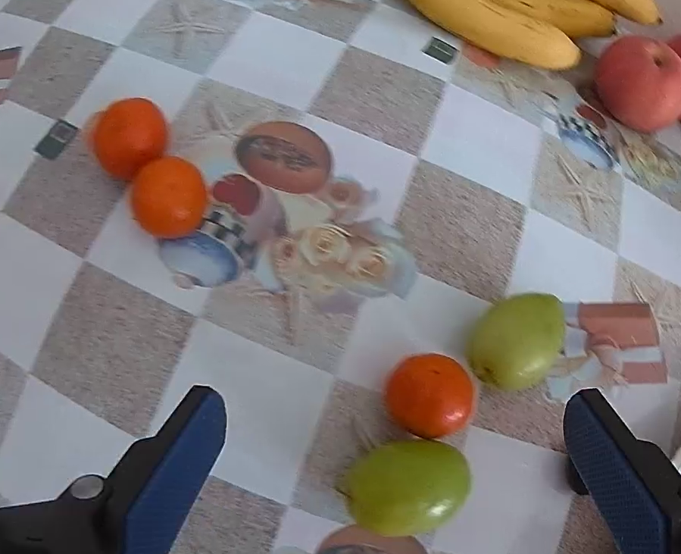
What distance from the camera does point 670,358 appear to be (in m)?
0.221

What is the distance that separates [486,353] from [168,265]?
14.5cm

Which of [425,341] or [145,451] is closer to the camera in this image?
[145,451]

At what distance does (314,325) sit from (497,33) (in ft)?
0.704

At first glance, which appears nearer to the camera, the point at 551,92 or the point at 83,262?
the point at 83,262

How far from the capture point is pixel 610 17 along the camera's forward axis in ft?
0.865

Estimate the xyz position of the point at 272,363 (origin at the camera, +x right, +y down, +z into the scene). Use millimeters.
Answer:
(-30, 37, 196)

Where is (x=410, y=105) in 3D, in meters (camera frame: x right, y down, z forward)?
(0.038, -0.097, 0.248)

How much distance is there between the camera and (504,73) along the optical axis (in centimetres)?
27.4

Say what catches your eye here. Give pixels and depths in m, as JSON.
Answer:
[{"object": "green fruit", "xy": [408, 486], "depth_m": 0.154}, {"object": "orange", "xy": [429, 395], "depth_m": 0.172}, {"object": "table", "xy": [457, 151], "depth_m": 0.242}]

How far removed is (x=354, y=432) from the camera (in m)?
0.191

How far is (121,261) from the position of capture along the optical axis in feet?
0.661

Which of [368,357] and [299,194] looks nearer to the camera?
[368,357]

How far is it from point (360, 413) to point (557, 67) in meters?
0.251

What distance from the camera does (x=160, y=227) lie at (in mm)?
190

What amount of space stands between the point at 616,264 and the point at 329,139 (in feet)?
0.581

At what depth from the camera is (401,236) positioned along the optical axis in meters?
0.224

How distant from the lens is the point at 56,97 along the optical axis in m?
0.224
